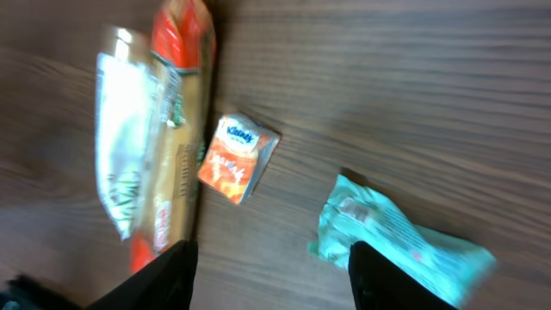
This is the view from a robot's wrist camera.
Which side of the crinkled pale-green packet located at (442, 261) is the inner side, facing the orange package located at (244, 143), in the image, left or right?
Left
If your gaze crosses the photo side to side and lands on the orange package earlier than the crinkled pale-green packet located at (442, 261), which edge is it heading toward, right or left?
Right
